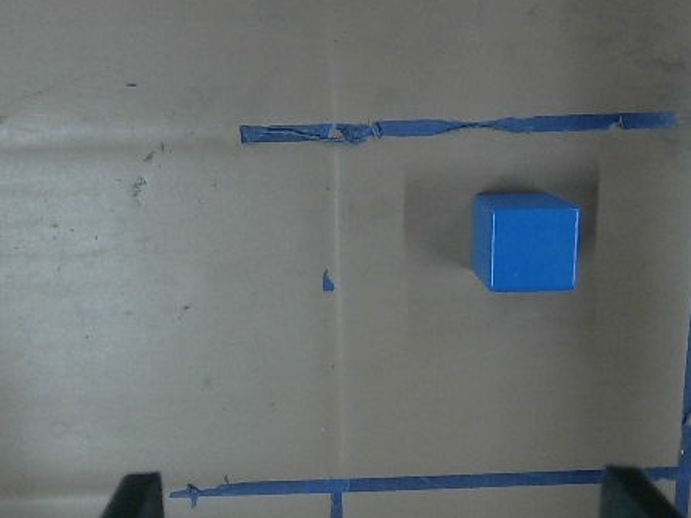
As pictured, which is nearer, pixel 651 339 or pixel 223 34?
pixel 223 34

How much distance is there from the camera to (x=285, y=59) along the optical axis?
1.385ft

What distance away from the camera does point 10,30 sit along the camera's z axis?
0.41 meters

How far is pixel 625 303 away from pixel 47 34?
39.4 centimetres

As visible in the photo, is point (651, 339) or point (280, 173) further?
point (651, 339)

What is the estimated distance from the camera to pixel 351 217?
44.8 centimetres

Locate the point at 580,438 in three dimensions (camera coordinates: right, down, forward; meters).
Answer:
(0.157, 0.120, 0.492)

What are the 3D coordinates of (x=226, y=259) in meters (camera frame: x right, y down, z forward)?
(-0.075, 0.000, 0.452)

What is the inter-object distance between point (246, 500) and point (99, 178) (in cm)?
23.7

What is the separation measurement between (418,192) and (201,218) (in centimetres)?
13.6

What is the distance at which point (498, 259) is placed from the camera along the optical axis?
0.41 meters

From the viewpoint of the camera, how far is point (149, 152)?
433 mm

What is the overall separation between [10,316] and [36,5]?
194 mm

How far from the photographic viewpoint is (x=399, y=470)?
49.4cm

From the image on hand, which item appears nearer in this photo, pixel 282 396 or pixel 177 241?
pixel 177 241

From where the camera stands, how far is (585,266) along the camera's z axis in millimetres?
462

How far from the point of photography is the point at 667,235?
1.505 feet

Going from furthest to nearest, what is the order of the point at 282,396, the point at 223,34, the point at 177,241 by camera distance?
the point at 282,396 > the point at 177,241 > the point at 223,34

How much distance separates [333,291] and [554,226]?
142 mm

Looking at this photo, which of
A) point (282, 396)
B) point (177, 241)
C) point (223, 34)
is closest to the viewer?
point (223, 34)

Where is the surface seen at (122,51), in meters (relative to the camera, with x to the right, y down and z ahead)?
(-0.132, -0.123, 0.418)

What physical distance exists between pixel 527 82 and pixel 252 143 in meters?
0.17

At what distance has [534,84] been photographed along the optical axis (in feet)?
1.42
